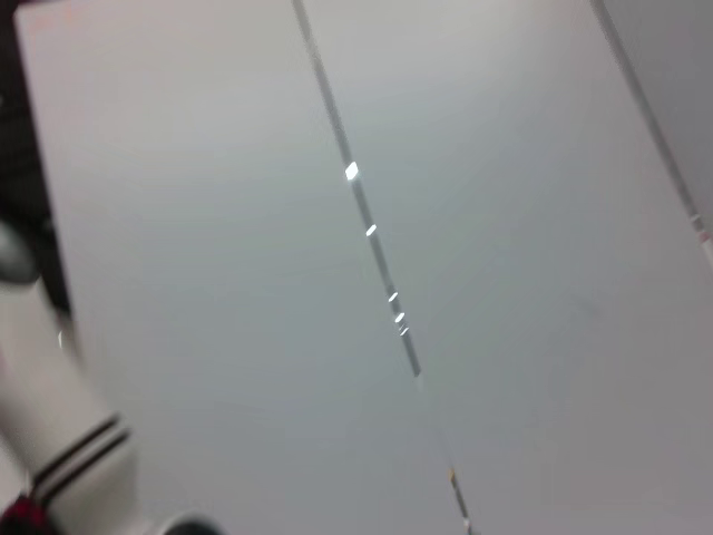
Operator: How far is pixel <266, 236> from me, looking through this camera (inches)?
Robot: 36.4 in.
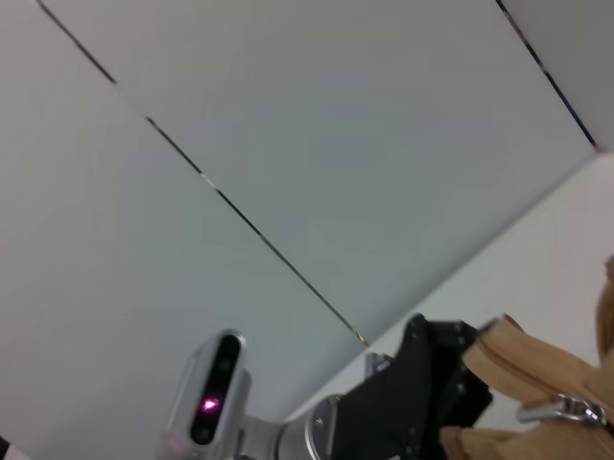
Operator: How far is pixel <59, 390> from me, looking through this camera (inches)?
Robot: 30.5 in.
